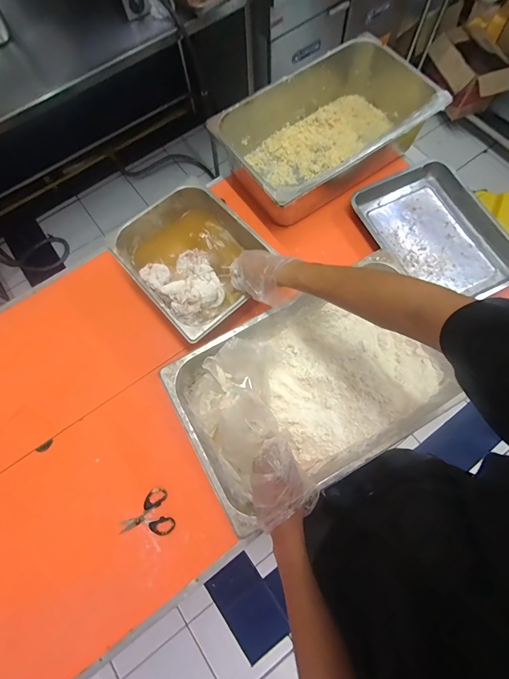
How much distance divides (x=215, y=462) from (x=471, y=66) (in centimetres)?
248.1

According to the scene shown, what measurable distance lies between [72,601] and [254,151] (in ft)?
4.068

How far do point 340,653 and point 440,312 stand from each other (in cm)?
40.1

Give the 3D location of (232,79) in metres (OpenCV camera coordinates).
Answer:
(-0.111, -1.294, 1.639)

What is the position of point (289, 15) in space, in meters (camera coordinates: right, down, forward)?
(0.138, -1.260, 1.280)

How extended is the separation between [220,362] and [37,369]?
493 mm

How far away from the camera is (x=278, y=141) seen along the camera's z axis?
0.993 m

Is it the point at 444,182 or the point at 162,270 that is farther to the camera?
the point at 444,182

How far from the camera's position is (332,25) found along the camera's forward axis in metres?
1.460

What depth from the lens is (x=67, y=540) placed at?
2.415 feet

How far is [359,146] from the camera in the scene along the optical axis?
0.978m

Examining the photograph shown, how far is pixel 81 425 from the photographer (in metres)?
0.772

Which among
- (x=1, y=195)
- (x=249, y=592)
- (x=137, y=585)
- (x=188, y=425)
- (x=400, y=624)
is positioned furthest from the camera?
(x=1, y=195)

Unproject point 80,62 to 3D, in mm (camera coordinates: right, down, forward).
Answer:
(-796, -1269, 1508)

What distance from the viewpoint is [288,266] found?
557 mm

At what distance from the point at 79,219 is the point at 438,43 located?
7.795ft

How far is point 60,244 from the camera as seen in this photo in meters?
1.951

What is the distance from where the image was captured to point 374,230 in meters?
0.862

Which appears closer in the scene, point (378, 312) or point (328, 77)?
point (378, 312)

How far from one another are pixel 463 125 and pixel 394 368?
210.1cm

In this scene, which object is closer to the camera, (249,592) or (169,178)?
(249,592)

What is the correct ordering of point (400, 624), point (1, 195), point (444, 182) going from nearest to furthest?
point (400, 624)
point (444, 182)
point (1, 195)

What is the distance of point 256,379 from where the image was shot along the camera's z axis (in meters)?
0.658
